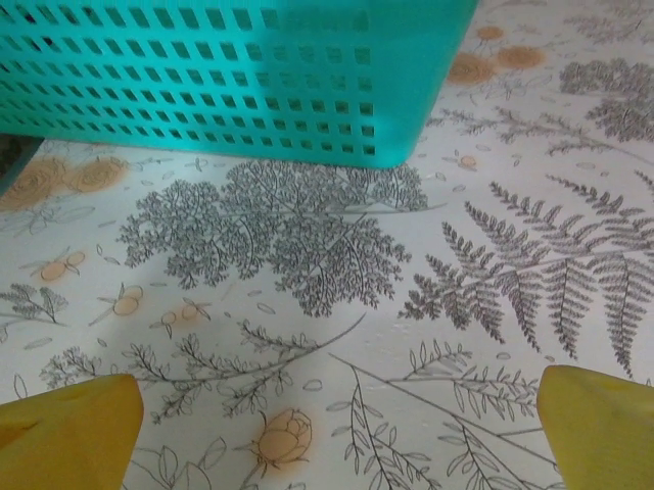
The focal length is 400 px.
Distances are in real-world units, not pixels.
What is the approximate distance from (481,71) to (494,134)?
67mm

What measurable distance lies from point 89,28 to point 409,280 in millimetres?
173

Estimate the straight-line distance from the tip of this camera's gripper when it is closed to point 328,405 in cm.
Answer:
5.5

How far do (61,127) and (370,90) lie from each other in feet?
0.63

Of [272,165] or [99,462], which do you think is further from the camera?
[272,165]

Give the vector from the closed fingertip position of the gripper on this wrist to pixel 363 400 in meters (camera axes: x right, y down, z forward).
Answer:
(0.010, 0.022, 0.049)

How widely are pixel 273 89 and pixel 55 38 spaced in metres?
0.10

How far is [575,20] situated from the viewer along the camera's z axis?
0.967 ft

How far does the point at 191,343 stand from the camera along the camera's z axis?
16.2 centimetres

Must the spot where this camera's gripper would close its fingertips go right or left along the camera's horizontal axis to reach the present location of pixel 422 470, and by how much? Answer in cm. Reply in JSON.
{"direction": "right", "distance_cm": 2.8}

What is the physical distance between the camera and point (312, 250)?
0.609 ft

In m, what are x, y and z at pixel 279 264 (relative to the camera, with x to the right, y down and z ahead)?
(-0.023, 0.009, 0.182)

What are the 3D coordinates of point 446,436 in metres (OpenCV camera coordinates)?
(0.039, 0.064, 0.134)

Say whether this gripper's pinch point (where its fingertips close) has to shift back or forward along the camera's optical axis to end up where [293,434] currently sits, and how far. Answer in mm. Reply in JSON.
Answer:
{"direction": "forward", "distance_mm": 44}

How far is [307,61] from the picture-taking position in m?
0.16

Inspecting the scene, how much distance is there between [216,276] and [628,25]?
1.097 feet

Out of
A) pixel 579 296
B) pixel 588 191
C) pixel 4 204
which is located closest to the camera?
pixel 579 296

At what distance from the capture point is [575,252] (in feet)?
0.57

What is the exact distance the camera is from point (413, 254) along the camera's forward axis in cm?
18.0

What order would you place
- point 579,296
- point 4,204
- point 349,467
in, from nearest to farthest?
point 349,467 < point 579,296 < point 4,204

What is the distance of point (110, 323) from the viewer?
0.17 m

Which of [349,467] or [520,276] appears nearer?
[349,467]

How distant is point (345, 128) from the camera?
0.624 feet

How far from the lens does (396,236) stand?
0.19 m

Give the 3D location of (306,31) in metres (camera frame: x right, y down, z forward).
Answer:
(-0.009, -0.079, 0.146)

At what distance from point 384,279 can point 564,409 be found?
9.5 centimetres
